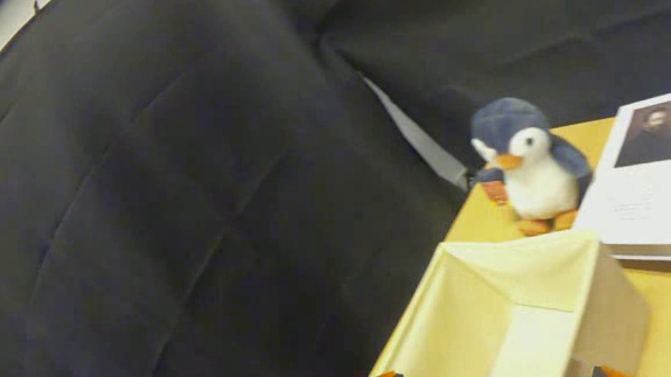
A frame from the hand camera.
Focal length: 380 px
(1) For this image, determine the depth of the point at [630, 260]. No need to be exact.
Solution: Roughly 0.35 metres.
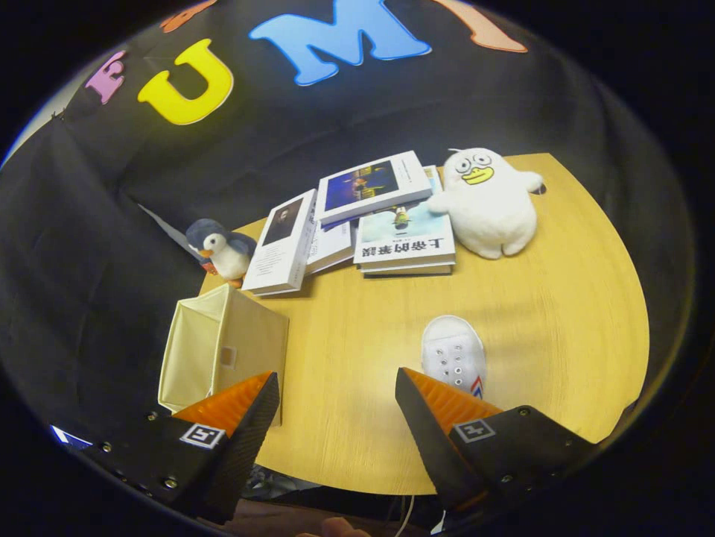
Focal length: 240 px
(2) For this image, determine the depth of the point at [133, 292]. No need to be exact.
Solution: Roughly 0.74 metres.
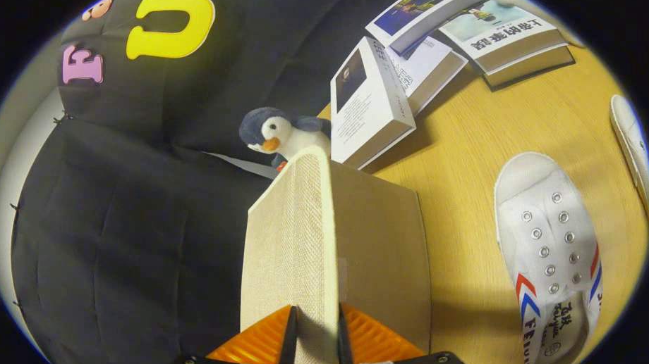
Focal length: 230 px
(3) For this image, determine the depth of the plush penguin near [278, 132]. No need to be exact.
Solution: Roughly 0.43 metres.
